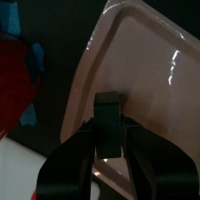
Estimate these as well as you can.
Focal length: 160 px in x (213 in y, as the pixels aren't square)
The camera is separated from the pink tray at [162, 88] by 165 mm.
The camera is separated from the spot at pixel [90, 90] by 177 mm.
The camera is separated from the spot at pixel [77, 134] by 108 mm.
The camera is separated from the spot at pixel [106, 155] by 131 mm.
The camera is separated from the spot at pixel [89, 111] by 182 mm.
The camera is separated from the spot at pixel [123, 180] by 185 mm.
